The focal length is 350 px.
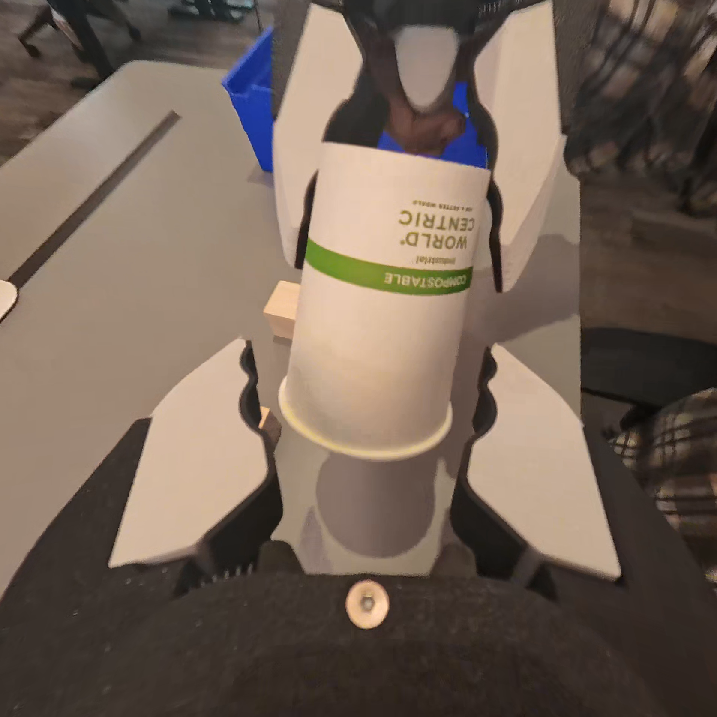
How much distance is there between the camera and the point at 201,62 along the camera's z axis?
2.230 m

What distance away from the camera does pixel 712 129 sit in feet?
0.715

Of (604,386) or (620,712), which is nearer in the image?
(620,712)

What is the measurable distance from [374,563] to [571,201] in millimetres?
454

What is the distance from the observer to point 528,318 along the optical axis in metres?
0.339

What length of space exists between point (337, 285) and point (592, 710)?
0.112 meters

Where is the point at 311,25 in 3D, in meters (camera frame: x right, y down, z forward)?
(-0.017, -0.122, 0.132)

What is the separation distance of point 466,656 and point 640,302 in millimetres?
1582

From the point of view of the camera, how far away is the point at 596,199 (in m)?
1.499

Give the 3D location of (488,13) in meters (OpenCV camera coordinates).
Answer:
(0.047, -0.122, 0.125)

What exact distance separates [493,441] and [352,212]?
8.2cm

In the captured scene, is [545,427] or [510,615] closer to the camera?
[510,615]

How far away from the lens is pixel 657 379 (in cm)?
34.8

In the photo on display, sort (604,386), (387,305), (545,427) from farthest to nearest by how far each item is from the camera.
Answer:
(604,386) → (387,305) → (545,427)

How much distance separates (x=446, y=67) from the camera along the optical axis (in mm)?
147

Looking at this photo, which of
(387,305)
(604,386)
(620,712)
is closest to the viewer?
(620,712)

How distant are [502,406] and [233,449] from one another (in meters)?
0.068

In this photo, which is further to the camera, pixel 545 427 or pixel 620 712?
pixel 545 427

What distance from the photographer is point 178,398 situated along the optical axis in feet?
0.308

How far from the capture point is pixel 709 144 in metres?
0.224

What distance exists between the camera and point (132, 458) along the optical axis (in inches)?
3.00

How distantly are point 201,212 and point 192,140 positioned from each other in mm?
160

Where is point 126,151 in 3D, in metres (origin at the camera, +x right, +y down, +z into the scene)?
(-0.325, -0.289, 0.506)
